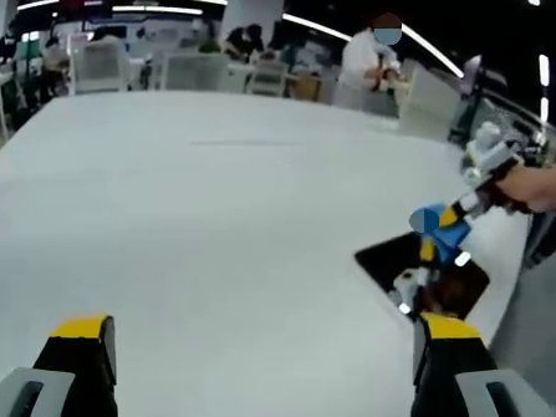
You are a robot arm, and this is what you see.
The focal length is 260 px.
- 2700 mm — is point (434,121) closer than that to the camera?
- yes
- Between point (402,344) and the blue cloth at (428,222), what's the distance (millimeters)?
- About 264 mm.
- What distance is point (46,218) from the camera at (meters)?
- 0.246 m or so.
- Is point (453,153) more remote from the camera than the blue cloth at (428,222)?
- yes
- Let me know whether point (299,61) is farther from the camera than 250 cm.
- yes
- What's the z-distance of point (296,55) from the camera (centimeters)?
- That's 427.9 cm.
